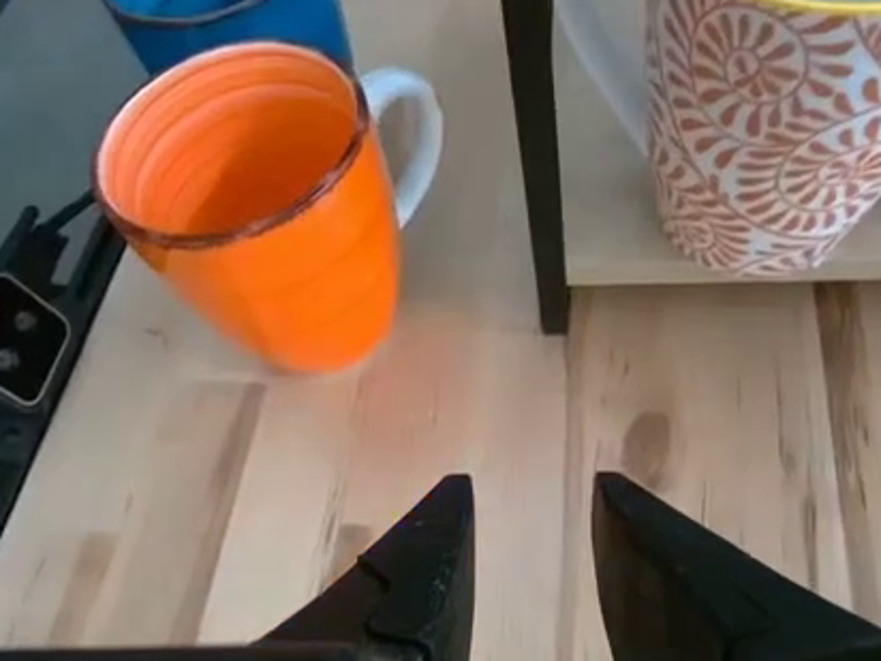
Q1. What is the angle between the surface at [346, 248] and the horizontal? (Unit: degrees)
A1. 89 degrees

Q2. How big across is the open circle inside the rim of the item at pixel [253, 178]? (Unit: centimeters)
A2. 8 centimeters

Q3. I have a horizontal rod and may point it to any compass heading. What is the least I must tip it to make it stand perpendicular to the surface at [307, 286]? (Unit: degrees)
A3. 2 degrees

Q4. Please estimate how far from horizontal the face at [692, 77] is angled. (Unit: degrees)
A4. 85 degrees

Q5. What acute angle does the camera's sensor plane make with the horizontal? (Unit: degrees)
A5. 34 degrees

